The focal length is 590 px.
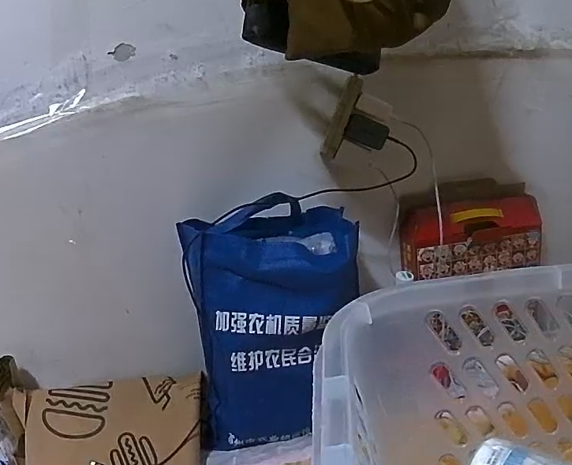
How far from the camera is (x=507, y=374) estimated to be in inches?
10.36

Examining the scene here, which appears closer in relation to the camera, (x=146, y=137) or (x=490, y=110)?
(x=146, y=137)

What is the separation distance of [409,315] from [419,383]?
0.111 feet

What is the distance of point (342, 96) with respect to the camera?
919mm

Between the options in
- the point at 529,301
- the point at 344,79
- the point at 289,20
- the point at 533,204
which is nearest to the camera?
the point at 529,301

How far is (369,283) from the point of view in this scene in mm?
1021

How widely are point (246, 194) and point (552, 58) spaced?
24.12 inches

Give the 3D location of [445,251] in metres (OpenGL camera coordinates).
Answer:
(0.269, -0.028, -0.977)

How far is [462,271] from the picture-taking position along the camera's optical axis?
999mm

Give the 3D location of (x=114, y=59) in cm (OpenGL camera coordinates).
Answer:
(-26.1, 27.1, -84.8)

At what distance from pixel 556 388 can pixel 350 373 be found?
122 mm

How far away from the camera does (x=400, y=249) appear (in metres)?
1.015

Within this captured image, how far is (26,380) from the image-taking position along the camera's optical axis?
36.34 inches

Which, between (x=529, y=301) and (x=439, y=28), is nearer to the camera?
(x=529, y=301)

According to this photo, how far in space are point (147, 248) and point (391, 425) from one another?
72.2 cm

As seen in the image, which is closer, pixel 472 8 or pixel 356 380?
pixel 356 380

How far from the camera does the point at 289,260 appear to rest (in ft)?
2.724

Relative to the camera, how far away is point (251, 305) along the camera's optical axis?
2.733ft

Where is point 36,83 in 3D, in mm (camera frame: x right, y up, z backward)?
(-381, 244, -829)

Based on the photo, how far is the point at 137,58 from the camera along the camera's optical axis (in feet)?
2.806

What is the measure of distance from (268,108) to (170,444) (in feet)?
1.768

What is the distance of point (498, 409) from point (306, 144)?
71.3 centimetres

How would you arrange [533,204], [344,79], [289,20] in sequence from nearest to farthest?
1. [289,20]
2. [344,79]
3. [533,204]
